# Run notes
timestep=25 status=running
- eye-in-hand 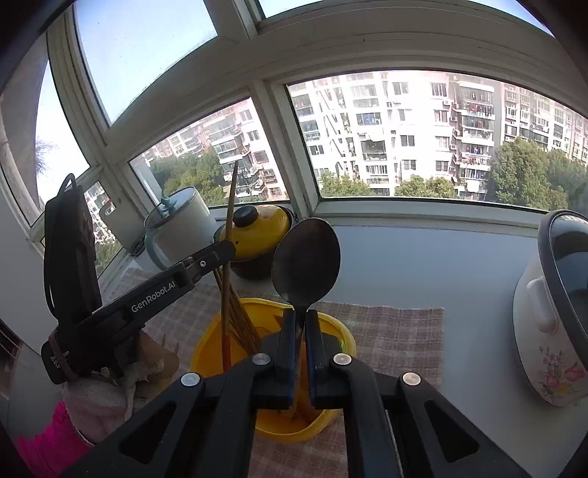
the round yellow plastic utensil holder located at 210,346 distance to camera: 211 millimeters
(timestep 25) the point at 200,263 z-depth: 157 millimeters
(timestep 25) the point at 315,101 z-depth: 358 millimeters
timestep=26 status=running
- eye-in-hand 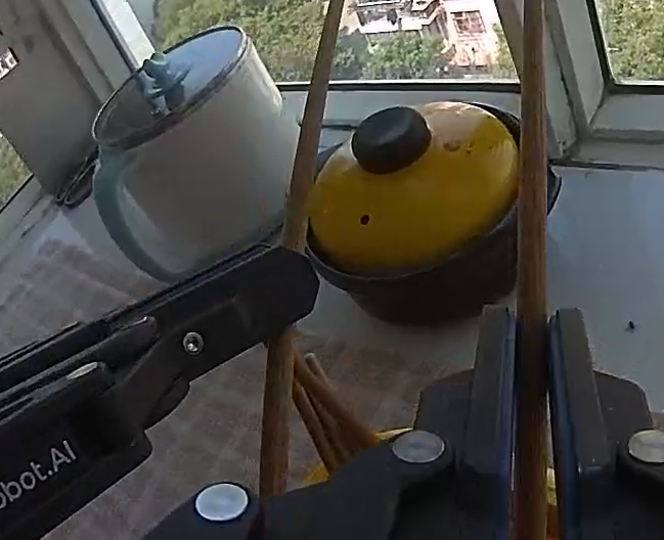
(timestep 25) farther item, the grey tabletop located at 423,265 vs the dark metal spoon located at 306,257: the grey tabletop
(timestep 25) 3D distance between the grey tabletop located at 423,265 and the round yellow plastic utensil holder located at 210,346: 354 millimeters
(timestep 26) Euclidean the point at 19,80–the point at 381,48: 559 millimeters
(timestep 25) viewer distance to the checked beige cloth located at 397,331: 289 millimeters
